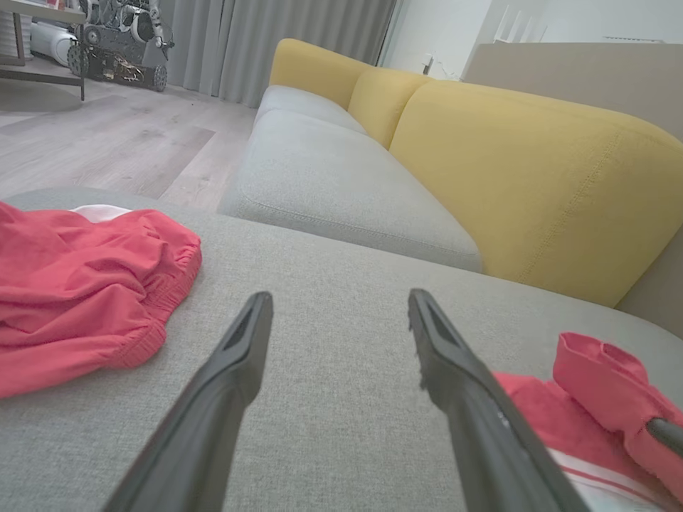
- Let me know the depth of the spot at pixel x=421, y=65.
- 2312 millimetres
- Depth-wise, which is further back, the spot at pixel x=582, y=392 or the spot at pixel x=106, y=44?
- the spot at pixel x=106, y=44
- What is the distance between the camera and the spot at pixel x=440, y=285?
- 439 millimetres
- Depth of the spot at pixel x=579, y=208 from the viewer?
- 654 millimetres
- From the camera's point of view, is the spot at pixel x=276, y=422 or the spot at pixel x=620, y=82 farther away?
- the spot at pixel x=620, y=82
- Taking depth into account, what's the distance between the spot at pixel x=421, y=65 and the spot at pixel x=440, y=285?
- 2304 millimetres
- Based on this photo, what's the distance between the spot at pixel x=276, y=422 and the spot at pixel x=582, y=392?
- 206 millimetres
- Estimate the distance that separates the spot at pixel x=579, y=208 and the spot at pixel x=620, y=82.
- 575 millimetres
